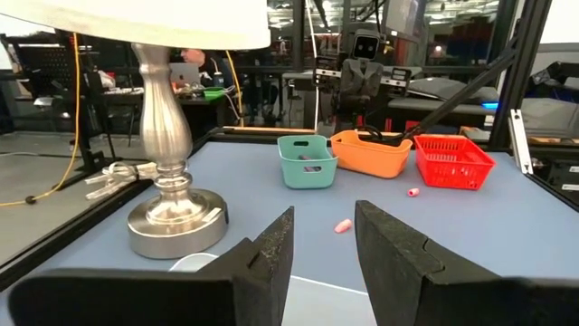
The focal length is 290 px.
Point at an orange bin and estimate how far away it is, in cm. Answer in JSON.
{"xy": [368, 158], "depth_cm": 56.9}
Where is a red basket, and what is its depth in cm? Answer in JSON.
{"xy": [455, 164], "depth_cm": 50.0}
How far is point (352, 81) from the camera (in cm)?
53.3
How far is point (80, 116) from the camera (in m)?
2.435
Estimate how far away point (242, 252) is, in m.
0.067
